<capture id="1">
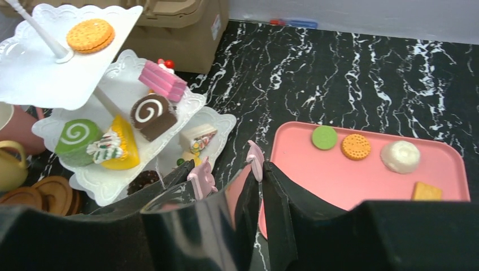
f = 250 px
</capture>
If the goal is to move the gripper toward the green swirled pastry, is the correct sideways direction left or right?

left

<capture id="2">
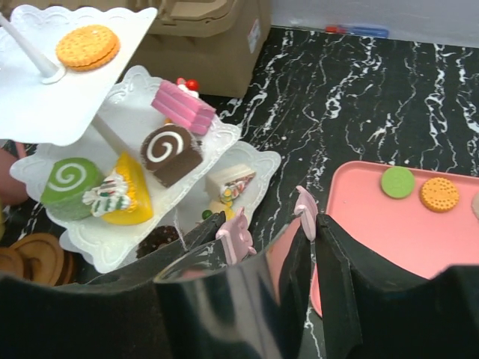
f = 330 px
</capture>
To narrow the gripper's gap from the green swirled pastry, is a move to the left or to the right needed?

left

